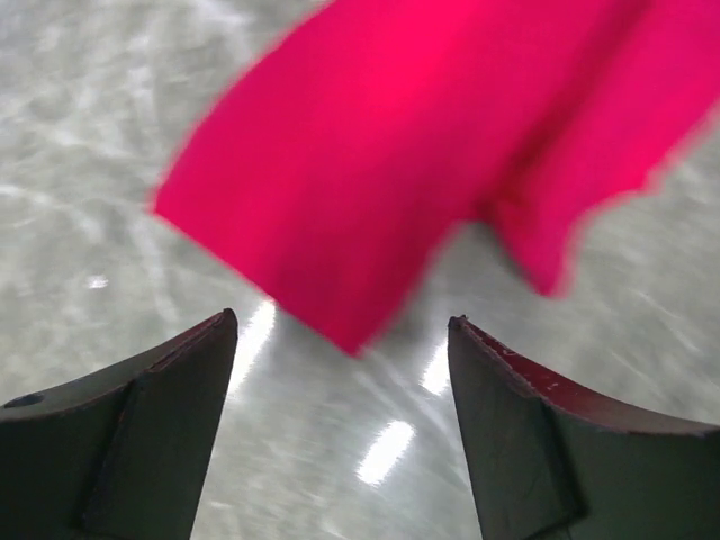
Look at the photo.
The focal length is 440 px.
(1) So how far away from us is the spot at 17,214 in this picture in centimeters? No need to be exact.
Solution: 22
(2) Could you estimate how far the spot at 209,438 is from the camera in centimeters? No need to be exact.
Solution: 12
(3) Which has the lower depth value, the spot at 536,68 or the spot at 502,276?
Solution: spot at 536,68
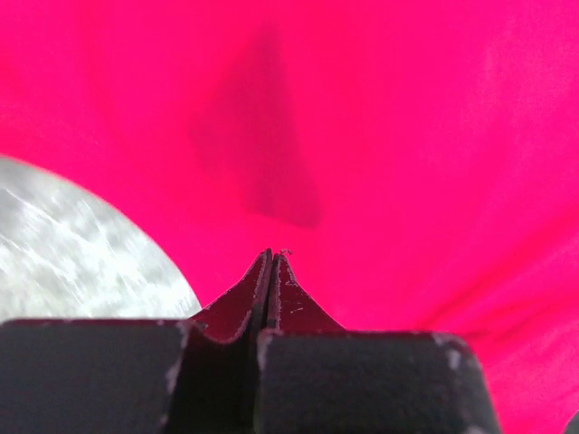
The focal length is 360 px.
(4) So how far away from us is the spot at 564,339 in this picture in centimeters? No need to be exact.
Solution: 23
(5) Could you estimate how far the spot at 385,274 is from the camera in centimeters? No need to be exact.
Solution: 20
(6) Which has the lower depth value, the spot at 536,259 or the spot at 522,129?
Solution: spot at 522,129
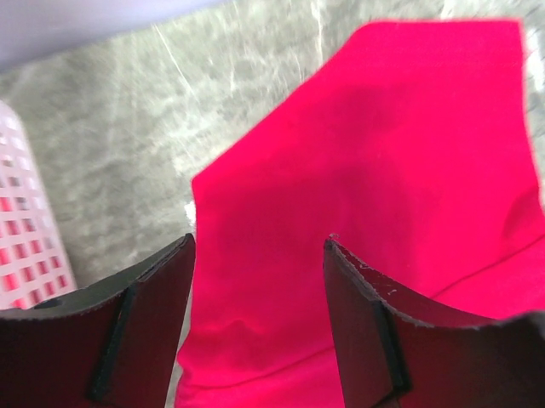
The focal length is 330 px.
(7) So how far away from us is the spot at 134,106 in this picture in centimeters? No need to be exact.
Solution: 18
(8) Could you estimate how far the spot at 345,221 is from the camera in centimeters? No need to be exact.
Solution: 18
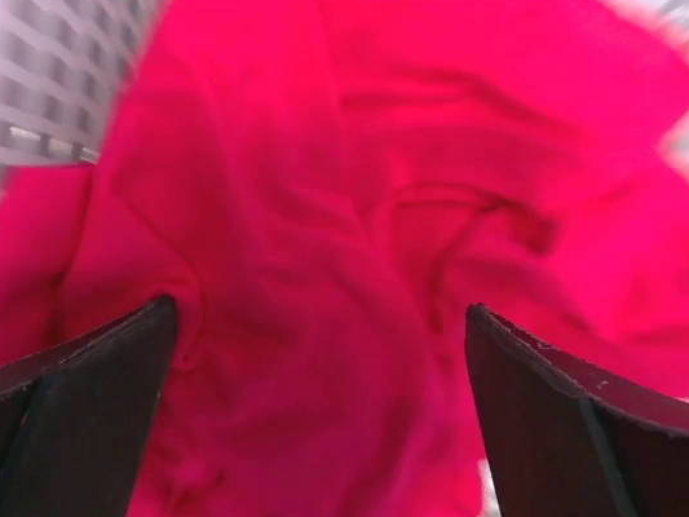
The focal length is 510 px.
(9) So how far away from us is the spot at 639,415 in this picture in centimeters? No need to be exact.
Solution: 7
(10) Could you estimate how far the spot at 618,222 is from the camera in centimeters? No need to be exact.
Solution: 16
